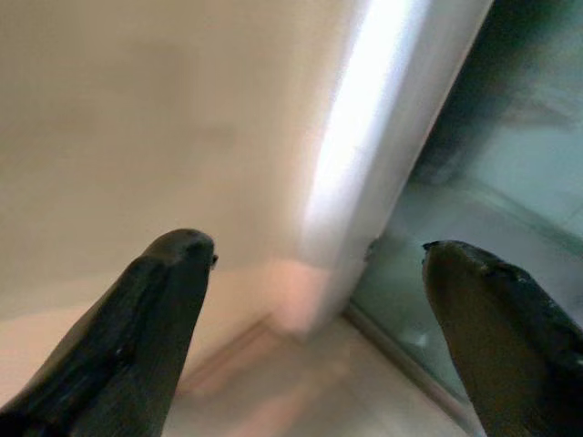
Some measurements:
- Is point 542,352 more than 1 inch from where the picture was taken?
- Yes
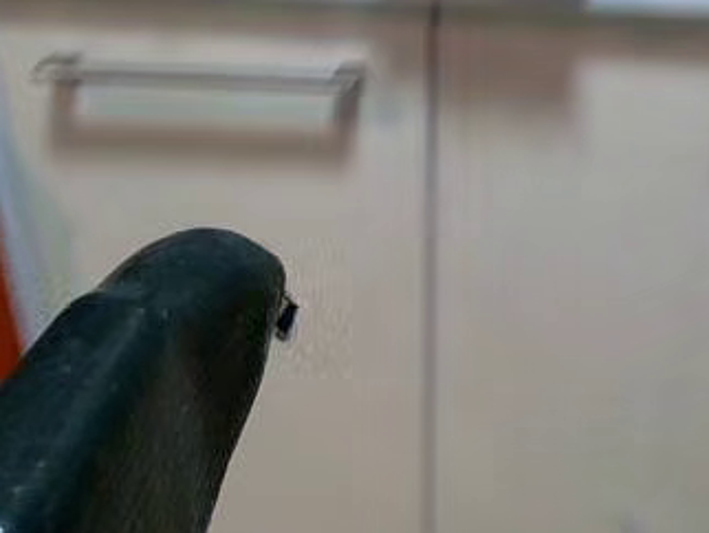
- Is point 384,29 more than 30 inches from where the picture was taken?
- No
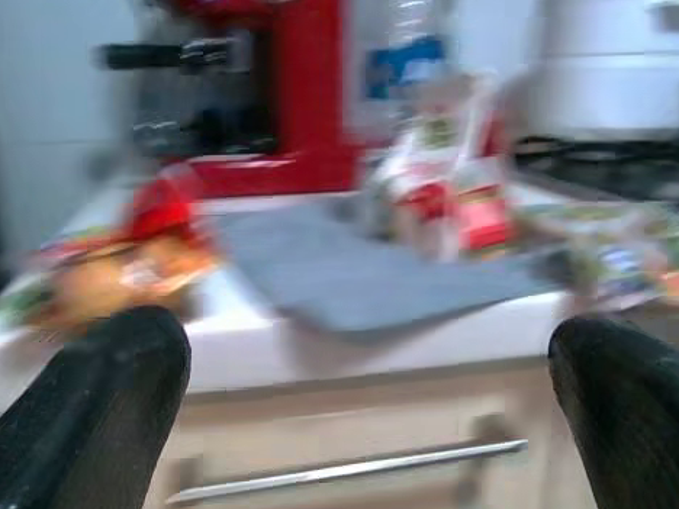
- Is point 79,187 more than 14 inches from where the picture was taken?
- Yes
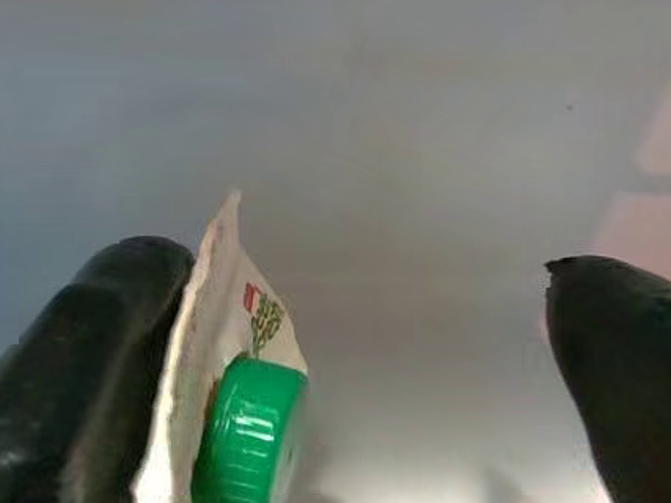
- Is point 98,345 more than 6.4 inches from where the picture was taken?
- No
